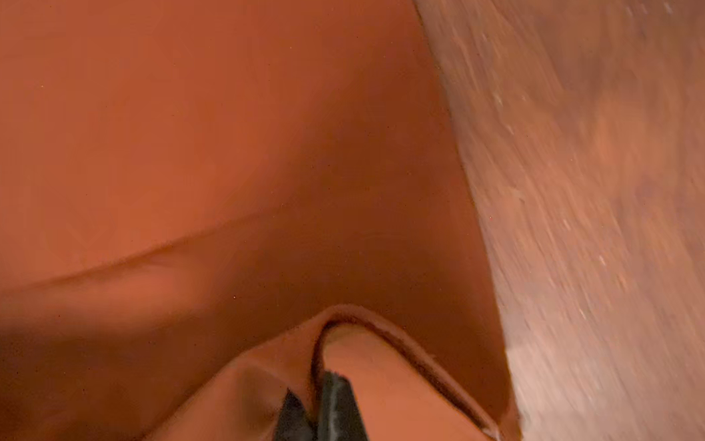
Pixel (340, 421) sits 8.4 cm from the camera.
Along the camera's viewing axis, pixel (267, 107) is 20.7 cm out.
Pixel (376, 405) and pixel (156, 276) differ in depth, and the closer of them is pixel (376, 405).
